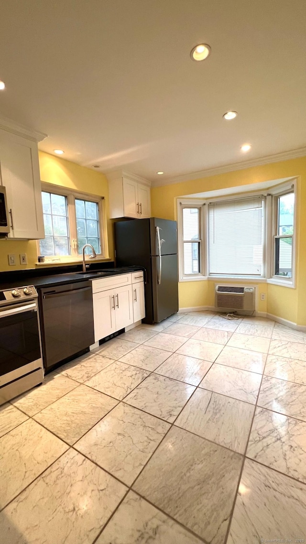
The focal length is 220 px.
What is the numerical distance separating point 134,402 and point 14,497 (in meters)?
0.84

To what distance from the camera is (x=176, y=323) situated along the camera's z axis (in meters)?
3.48

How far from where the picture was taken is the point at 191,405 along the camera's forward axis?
166cm

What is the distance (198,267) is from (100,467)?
3.41 m

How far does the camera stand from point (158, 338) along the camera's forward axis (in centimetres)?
292

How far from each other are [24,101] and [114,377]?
2.54m

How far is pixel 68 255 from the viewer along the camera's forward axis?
10.1ft

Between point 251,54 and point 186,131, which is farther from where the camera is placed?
point 186,131

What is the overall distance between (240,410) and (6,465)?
153cm

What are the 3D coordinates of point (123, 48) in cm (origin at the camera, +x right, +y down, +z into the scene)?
(-19, -141, 136)

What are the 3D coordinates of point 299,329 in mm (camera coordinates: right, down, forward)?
(2080, 814, 3064)

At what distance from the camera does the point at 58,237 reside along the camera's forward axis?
2938mm

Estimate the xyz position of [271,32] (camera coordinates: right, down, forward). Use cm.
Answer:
(71, -143, 129)

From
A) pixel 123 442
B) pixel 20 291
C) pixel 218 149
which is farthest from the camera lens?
pixel 218 149

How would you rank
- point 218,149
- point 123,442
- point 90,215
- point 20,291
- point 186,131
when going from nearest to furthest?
point 123,442
point 20,291
point 186,131
point 218,149
point 90,215

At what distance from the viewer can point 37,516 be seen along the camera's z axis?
98 cm

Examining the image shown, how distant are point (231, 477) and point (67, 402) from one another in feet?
4.11

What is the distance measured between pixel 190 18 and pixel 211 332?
9.96 ft

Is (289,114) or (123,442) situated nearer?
(123,442)

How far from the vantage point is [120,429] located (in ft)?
4.77

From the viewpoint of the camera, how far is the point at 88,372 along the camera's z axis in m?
2.16

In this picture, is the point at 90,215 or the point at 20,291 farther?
the point at 90,215

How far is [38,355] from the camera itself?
76.2 inches
